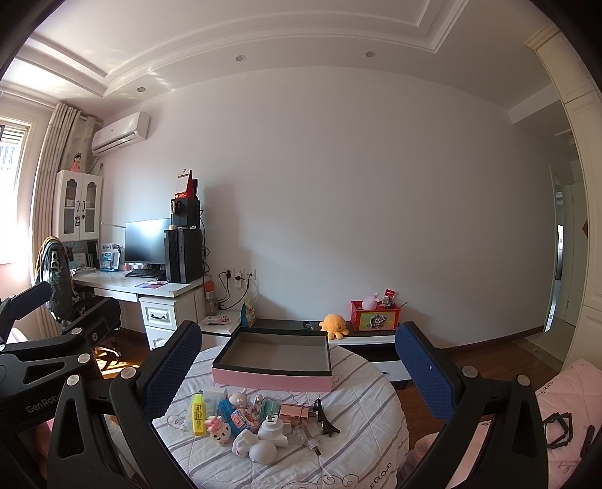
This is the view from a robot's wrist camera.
Operator: what is distance of pixel [373, 176] to the camera
Robot: 1.65 m
Operator: How far off is pixel [344, 77] from whoever took this picture?
Robot: 1.58 m
Operator: Tell me the distance from the camera to pixel [316, 294].
Robot: 1.74 m
Operator: Work out how far pixel [202, 426] is from the camera's viewpoint.
Robot: 0.29 m
Operator: Is pixel [457, 140] less than 1.2 m away from where the picture was taken?
Robot: no
